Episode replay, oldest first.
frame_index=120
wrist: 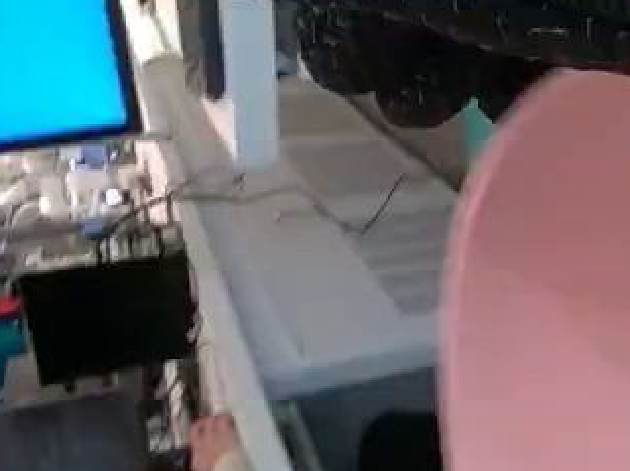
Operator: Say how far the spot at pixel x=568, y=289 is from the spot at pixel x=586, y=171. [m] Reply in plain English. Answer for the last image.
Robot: The distance from the spot at pixel x=568, y=289 to the spot at pixel x=586, y=171 is 0.035 m.
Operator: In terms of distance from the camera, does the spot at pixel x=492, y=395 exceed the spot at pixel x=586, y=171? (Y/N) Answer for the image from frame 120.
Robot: Y
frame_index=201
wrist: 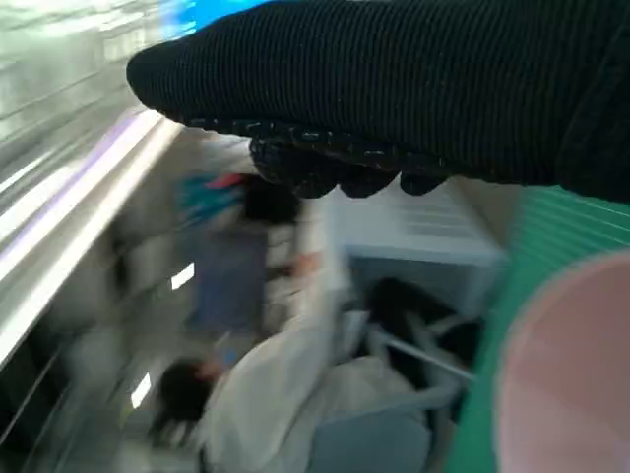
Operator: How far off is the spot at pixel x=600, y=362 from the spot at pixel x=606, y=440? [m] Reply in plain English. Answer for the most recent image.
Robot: The distance of the spot at pixel x=606, y=440 from the spot at pixel x=600, y=362 is about 0.047 m.
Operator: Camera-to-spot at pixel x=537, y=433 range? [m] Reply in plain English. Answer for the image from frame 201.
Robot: Measured from the camera, the spot at pixel x=537, y=433 is 0.234 m away.
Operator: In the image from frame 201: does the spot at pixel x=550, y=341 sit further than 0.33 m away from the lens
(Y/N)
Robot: N
